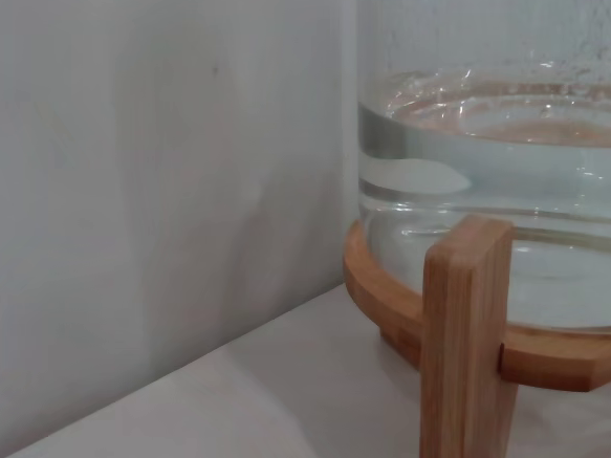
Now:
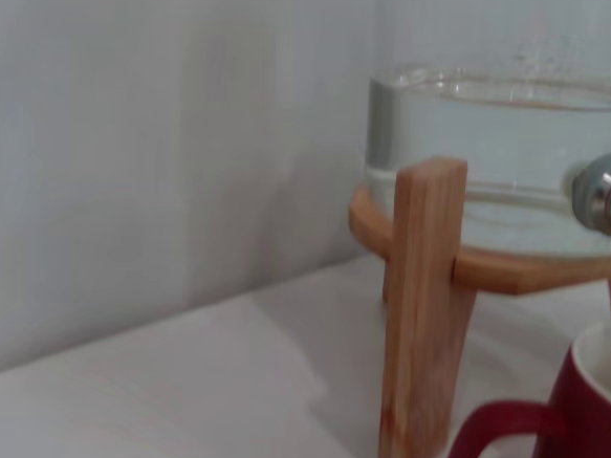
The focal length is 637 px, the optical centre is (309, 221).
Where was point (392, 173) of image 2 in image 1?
[398, 222]
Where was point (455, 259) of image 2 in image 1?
[502, 347]
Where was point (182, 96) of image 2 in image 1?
[118, 128]
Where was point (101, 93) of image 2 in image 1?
[10, 139]
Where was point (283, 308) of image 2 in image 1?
[266, 364]
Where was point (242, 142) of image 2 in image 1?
[198, 172]
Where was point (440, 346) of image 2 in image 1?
[487, 455]
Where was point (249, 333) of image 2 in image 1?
[230, 406]
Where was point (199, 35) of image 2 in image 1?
[132, 50]
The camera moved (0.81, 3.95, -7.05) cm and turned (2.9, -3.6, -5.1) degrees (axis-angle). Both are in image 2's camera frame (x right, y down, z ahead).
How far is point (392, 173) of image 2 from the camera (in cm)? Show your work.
Same point in image 1: (398, 222)
Lens distortion: small
Without the rotation = (398, 222) rotated by (-2.9, 3.6, 5.1) degrees = (437, 264)
Shift in y = 264 - 173 = 91 px
Pixels from centre = 264 - 221 = 43 px
Depth = (focal length * move down - pixels from centre * move ahead) / shift = (637 * 3.95 - 43 * (-7.05)) / 91 = (2516.15 - (-303.15)) / 91 = 2819.3 / 91 = 31.0 cm
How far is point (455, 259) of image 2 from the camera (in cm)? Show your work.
Same point in image 1: (502, 347)
Lens distortion: small
Without the rotation = (502, 347) rotated by (-2.9, 3.6, 5.1) degrees = (535, 403)
Shift in y = 403 - 259 = 144 px
Pixels from centre = 403 - 221 = 182 px
Depth = (focal length * move down - pixels from centre * move ahead) / shift = (637 * 3.95 - 182 * (-7.05)) / 144 = (2516.15 - (-1283.1)) / 144 = 3799.25 / 144 = 26.4 cm
